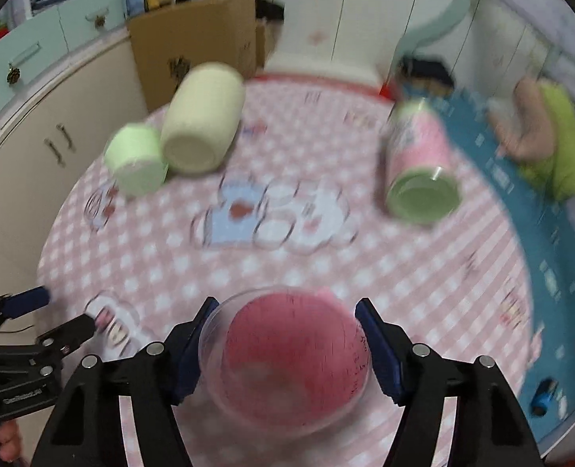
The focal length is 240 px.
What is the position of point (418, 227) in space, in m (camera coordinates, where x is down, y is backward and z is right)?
(-0.007, -0.211, 0.125)

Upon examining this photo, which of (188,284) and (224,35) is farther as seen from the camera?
(224,35)

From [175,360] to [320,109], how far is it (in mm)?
332

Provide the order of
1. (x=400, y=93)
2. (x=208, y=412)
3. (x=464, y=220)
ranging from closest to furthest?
(x=208, y=412)
(x=464, y=220)
(x=400, y=93)

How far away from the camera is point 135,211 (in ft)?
0.67

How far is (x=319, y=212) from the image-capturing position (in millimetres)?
213

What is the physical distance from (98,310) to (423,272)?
27.9 centimetres

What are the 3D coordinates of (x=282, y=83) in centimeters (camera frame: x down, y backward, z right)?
(-24.5, -34.8, -0.7)

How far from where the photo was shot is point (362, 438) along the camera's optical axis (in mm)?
117

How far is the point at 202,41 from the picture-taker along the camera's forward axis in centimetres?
64.6

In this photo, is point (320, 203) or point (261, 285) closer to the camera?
point (261, 285)

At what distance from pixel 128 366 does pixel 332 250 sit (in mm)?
163

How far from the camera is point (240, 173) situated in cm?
23.3

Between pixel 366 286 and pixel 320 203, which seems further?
pixel 320 203

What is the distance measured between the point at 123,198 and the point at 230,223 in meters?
0.13

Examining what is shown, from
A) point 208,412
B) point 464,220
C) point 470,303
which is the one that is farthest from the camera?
point 464,220

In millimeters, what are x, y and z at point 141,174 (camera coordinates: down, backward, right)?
(-55, -193, -134)

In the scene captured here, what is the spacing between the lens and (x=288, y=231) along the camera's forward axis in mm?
200

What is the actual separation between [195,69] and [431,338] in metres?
1.05

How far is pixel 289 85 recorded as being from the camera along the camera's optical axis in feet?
1.13

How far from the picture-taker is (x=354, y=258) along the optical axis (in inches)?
7.50

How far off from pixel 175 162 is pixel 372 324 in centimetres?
20.7

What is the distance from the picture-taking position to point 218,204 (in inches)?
8.32
